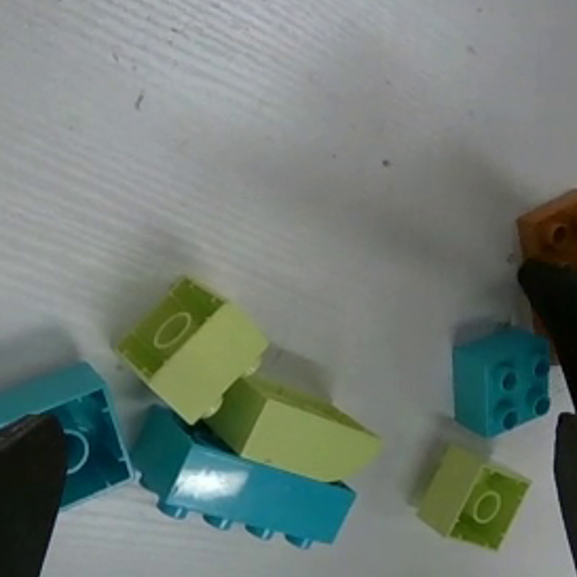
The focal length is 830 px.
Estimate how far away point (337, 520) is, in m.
0.27
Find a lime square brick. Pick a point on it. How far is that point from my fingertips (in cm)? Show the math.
Where the fingertips would meet: at (303, 432), depth ≈ 14.9 cm
Lime square brick: at (195, 345), depth ≈ 22.1 cm
Ahead = object depth − fingertip depth = 22.1 − 14.9 = 7.2 cm
Right of the fingertips ≈ -3.2 cm
Down from the fingertips ≈ -1.5 cm
Distance = √(ahead² + right² + down²) = √(7.2² + (-3.2)² + (-1.5)²) = 8.0 cm
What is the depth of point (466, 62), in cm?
27.6
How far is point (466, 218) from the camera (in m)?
0.30
